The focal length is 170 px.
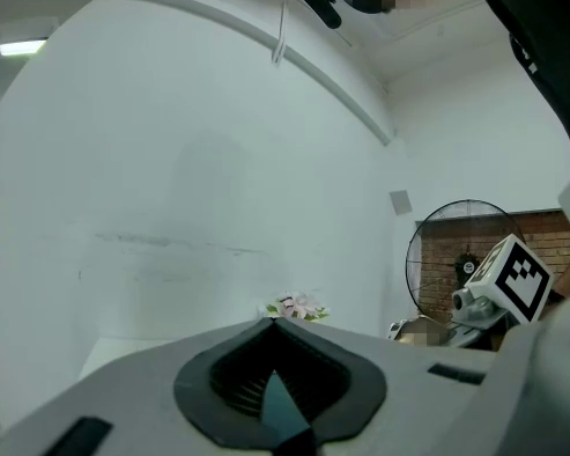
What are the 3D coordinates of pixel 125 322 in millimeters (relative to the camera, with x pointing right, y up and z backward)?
(-431, -258, -328)

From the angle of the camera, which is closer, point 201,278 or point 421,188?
point 201,278

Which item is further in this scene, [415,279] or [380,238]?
[415,279]

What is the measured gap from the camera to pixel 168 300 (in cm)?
41.0

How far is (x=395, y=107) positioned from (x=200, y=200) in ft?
7.575

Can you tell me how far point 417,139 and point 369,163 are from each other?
83.1 centimetres

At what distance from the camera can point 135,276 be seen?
1.196ft

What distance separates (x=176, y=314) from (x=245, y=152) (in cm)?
58.6

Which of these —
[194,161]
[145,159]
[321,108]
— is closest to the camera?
[145,159]

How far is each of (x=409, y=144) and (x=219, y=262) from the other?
199.3cm

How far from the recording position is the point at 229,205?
1.802ft

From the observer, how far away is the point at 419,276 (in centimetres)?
137.0

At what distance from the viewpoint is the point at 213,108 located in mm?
532

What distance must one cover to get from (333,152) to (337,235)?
467 millimetres

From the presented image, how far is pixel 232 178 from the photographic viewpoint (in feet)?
1.848

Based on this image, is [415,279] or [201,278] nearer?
[201,278]

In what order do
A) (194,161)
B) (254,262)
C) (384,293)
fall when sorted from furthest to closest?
(384,293), (254,262), (194,161)

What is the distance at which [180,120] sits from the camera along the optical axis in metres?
0.462

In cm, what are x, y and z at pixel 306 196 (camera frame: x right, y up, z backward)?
(9.8, 14.2, -76.9)

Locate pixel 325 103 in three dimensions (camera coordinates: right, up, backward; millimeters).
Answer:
(261, 772, -955)

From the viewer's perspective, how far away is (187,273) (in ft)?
1.485

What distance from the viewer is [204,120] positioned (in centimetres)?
51.0

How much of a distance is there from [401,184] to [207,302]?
1.787m
